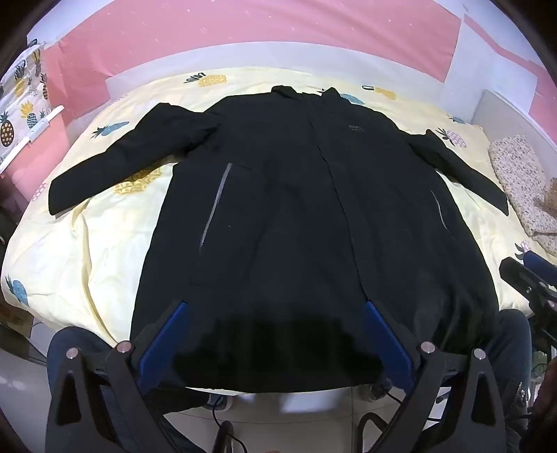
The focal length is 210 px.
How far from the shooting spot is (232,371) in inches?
5.91

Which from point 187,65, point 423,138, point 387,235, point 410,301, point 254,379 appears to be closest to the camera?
point 254,379

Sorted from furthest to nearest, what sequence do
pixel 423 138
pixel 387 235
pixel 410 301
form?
1. pixel 423 138
2. pixel 387 235
3. pixel 410 301

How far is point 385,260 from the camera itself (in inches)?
8.24

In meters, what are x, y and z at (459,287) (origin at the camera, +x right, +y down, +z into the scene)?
(0.234, 0.059, 0.197)

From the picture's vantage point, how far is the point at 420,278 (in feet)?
0.657

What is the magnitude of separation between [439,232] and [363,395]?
0.520 meters

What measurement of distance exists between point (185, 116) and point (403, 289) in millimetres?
445

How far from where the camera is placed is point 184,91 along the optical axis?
576 millimetres

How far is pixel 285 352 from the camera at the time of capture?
15.7 centimetres

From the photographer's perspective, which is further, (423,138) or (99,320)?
(423,138)

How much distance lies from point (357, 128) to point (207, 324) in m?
0.466

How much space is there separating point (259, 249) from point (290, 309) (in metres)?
0.068

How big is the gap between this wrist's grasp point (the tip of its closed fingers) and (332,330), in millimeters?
72

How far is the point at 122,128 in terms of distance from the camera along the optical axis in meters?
0.453

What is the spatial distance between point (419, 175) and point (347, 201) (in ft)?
0.643

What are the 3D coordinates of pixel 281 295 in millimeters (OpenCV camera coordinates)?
(5, 48, 185)

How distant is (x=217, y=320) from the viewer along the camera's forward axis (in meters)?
0.173

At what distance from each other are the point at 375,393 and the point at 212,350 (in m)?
0.580

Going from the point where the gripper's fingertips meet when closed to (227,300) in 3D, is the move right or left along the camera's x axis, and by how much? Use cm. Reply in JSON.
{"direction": "left", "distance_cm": 4.2}

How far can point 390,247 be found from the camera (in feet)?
0.722

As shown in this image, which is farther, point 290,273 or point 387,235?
point 387,235

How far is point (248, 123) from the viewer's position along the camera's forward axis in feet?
1.215

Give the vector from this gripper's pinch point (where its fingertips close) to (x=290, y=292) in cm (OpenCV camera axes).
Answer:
(1.3, 1.1, 5.6)

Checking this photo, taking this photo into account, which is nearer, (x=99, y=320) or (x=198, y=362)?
(x=198, y=362)

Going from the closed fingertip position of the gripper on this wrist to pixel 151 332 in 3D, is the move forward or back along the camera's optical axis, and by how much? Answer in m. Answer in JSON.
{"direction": "back", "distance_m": 0.056}

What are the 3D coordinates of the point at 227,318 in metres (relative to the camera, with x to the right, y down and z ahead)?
(-0.041, 0.066, 0.174)
